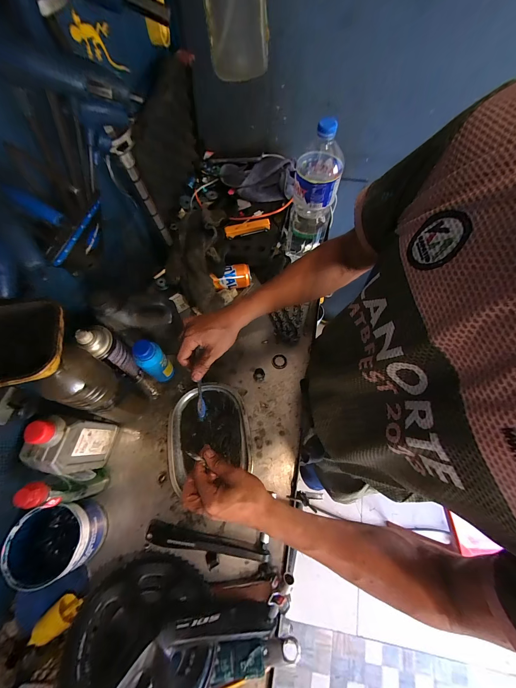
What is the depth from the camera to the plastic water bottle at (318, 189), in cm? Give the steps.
Edges: (324, 117), (306, 253)
Real size across the line of sight ≈ 29.8 cm
Size in pixels = sqrt((324 - 306)^2 + (253 - 117)^2) = 137 px
Focal length ≈ 260 px
Distance = focal length * real size / size in pixels = 260 * 29.8 / 137 = 56.6 cm
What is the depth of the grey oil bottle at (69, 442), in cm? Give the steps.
Edges: (23, 439), (111, 452)
Real size across the line of sight ≈ 14.5 cm
Size in pixels = sqrt((111 - 23)^2 + (452 - 439)^2) = 89 px
Distance = focal length * real size / size in pixels = 260 * 14.5 / 89 = 42.4 cm
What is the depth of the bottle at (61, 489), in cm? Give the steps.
Edges: (12, 498), (109, 481)
Real size across the line of sight ≈ 16.0 cm
Size in pixels = sqrt((109 - 12)^2 + (498 - 481)^2) = 98 px
Distance = focal length * real size / size in pixels = 260 * 16.0 / 98 = 42.4 cm
